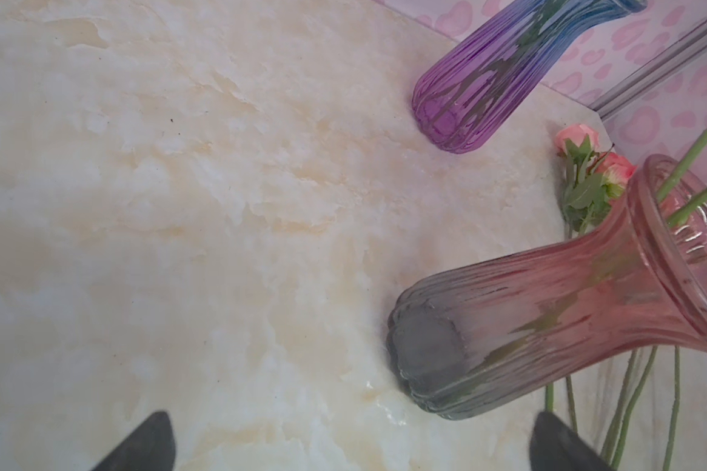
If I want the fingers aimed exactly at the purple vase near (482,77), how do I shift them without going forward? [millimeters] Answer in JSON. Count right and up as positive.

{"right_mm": 146, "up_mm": 6}

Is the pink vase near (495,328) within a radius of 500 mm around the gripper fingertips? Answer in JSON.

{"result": true}

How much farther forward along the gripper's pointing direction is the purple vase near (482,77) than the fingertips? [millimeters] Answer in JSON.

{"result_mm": 373}

